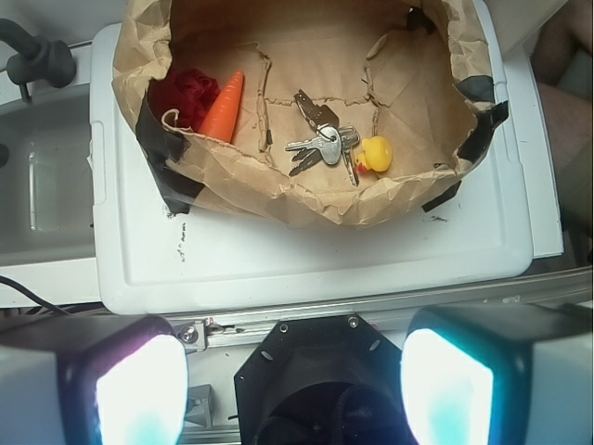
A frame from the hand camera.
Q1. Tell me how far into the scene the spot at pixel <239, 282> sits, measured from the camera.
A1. 28.0 centimetres.

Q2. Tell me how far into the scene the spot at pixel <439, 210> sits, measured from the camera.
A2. 27.9 centimetres.

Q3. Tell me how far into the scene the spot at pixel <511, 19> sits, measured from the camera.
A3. 25.7 centimetres.

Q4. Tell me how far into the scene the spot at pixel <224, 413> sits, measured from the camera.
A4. 27.5 centimetres.

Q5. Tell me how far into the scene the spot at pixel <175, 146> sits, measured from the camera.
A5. 16.7 centimetres.

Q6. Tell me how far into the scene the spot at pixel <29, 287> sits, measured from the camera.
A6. 29.9 centimetres.

